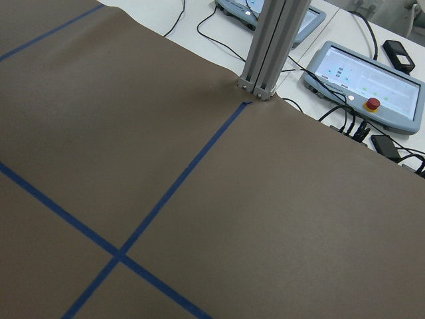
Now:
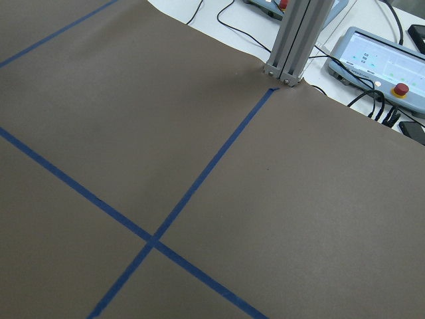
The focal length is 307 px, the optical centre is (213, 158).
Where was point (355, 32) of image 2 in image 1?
[331, 46]
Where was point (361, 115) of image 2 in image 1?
[331, 130]
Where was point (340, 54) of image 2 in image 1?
[315, 68]
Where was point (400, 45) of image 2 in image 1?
[374, 60]
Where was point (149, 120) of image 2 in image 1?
[121, 132]
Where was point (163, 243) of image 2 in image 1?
[129, 257]
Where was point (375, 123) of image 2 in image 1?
[344, 138]
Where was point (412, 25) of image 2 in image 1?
[386, 40]
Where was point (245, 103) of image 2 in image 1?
[218, 116]
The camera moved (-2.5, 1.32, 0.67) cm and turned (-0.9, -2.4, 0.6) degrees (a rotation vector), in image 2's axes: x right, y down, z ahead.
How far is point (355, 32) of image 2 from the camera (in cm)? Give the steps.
Same point in image 1: (331, 46)
Lens distortion: small
With the camera's turn undone = (331, 46) rotated by (0.9, 2.4, -0.6) degrees = (346, 37)
Parallax in x = 346 - 355 = -9 px, too small to triangulate
Estimated depth ≈ 84.3 cm
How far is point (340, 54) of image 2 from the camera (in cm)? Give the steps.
Same point in image 1: (315, 68)
Lens distortion: small
With the camera's turn undone = (315, 68) rotated by (0.9, 2.4, -0.6) degrees = (329, 60)
Parallax in x = 329 - 340 = -11 px
Pixels from centre = 329 - 213 = 116 px
Depth = (focal length × move right - pixels from centre × move ahead) / parallax = (307 × (-2.5) - 116 × 0.67) / (-11) = (-767.5 - 77.72) / (-11) = -845.22 / (-11) = 76.8 cm
